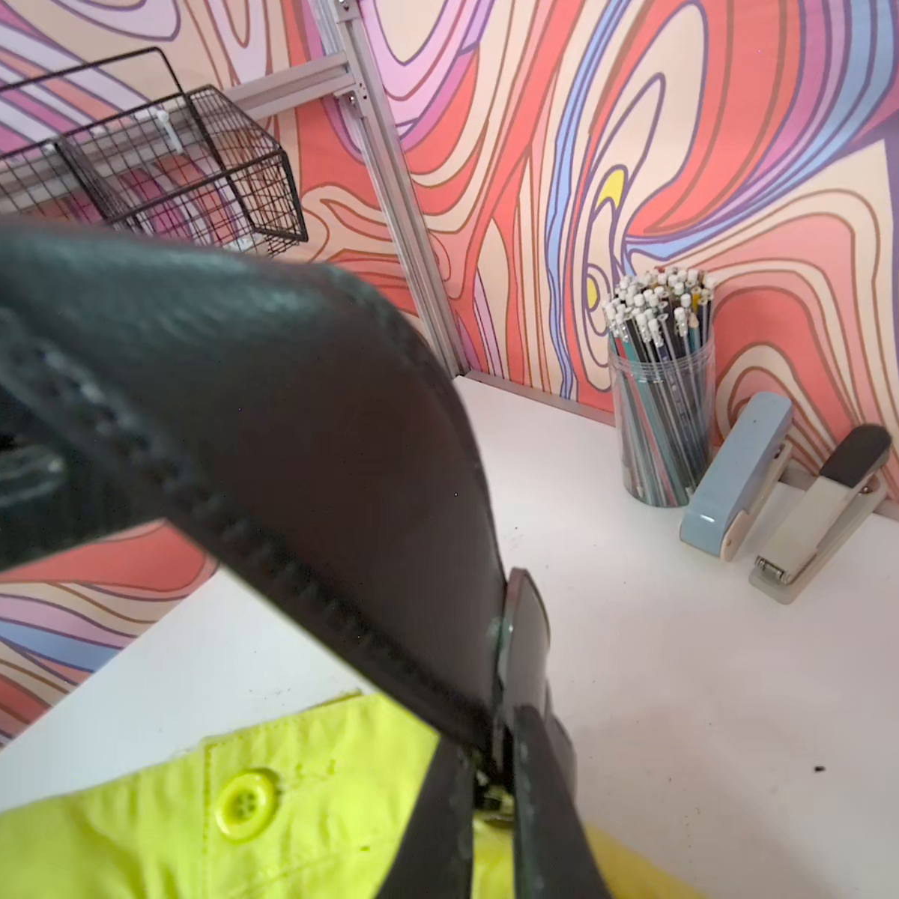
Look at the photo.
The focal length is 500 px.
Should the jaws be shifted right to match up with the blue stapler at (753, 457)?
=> Yes
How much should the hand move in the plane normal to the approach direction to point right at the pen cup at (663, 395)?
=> Right by 128 mm and down by 58 mm
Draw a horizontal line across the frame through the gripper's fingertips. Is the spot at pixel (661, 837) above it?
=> No
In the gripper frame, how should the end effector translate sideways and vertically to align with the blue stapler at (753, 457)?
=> Right by 210 mm and down by 108 mm
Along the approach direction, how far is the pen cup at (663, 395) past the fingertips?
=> Around 322 mm
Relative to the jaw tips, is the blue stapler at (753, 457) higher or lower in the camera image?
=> Higher
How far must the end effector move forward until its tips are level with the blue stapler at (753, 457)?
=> Around 316 mm
